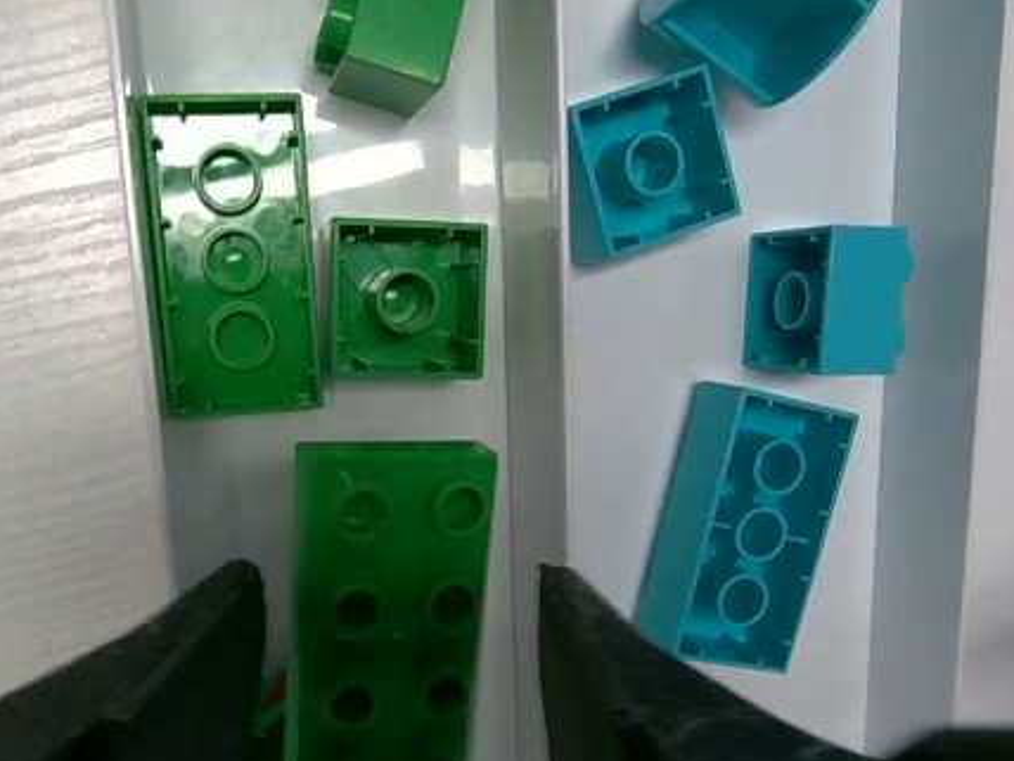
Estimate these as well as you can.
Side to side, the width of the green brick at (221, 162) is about 3.2cm.
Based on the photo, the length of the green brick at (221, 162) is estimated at 6.3cm.
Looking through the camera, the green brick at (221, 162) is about 18.8cm away.
